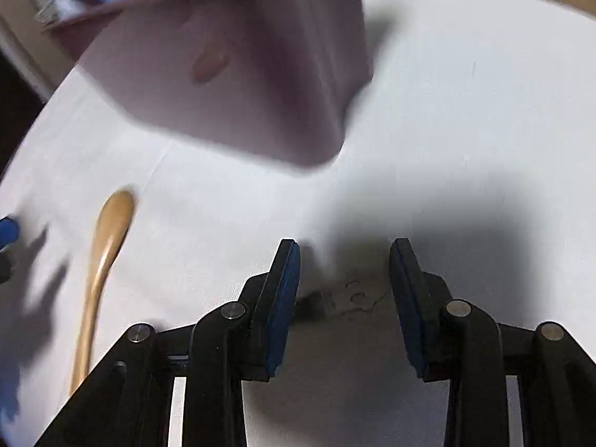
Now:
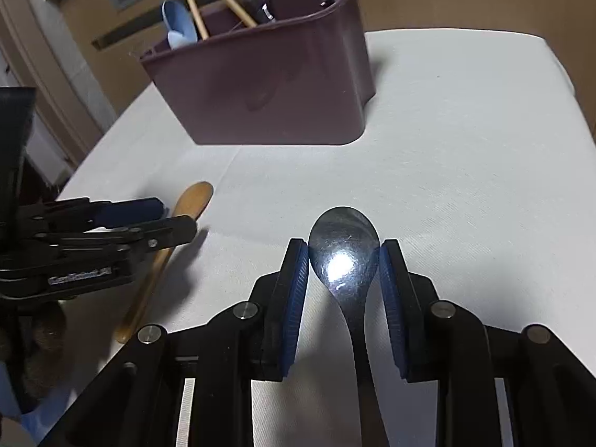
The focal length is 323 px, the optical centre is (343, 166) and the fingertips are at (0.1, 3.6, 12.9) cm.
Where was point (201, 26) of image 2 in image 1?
out of view
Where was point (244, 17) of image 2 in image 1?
out of view
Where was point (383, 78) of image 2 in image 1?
[388, 53]
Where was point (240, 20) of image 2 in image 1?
out of view
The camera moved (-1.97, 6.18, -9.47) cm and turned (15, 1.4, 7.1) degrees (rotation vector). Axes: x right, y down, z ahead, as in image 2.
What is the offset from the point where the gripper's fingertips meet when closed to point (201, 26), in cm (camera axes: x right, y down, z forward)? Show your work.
Same point in image 1: out of view, so can't triangulate
Depth by eye ≈ 25.8 cm
Right of the camera ≈ -13.1 cm
Down from the camera ≈ -12.9 cm
From the fingertips = (right, down, depth) − fingertips = (-13.1, -12.9, 25.8) − (0.1, 3.6, 12.9) = (-13.2, -16.5, 12.9) cm
If I closed now, would that point be between the fingertips? no
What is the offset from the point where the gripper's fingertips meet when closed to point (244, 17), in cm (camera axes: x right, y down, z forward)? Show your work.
Same point in image 1: out of view, so can't triangulate
Depth by eye ≈ 23.0 cm
Right of the camera ≈ -7.9 cm
Down from the camera ≈ -11.9 cm
From the fingertips = (right, down, depth) − fingertips = (-7.9, -11.9, 23.0) − (0.1, 3.6, 12.9) = (-8.0, -15.5, 10.1) cm
If I closed now, would that point be between the fingertips? no
